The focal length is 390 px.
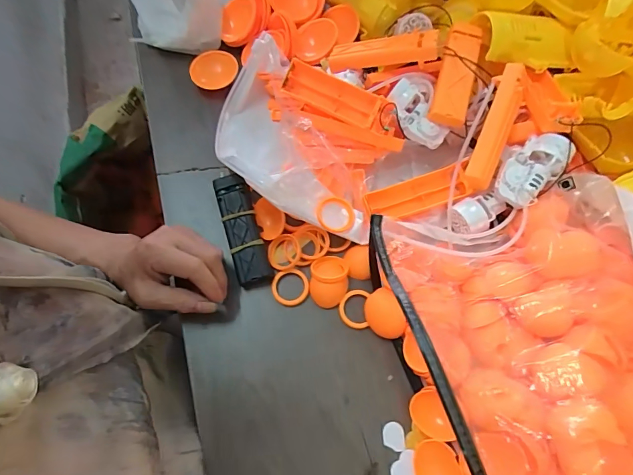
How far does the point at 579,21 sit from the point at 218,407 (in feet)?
1.58

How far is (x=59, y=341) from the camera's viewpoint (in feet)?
0.77

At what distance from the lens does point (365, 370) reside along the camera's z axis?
1.117ft

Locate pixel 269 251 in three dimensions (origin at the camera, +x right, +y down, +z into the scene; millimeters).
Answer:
(-46, 13, 379)

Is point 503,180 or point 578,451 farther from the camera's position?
point 503,180

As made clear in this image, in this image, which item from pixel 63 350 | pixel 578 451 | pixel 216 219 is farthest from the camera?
pixel 216 219

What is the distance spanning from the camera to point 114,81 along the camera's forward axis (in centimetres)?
138.4

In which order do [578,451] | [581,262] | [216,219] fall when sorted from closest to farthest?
[578,451], [581,262], [216,219]

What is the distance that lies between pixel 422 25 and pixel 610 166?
22.7 centimetres

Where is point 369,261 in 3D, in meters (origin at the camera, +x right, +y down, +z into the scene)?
(0.050, 0.023, 0.367)

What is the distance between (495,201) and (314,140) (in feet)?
0.59

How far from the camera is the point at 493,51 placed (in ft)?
1.19

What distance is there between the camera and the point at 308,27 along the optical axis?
454 millimetres

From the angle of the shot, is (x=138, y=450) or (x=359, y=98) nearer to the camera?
(x=138, y=450)

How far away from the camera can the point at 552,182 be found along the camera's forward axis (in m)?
0.35

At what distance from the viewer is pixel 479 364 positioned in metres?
0.31

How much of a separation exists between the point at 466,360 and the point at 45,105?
122.9cm

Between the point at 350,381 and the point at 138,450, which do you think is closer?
the point at 138,450

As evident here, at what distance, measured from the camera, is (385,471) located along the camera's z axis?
31.2 cm

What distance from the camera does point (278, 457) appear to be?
0.32m

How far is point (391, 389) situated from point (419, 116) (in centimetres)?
25.3

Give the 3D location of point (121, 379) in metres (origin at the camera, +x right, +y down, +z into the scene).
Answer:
(-0.135, 0.098, 0.267)

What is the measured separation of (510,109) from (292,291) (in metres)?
0.26
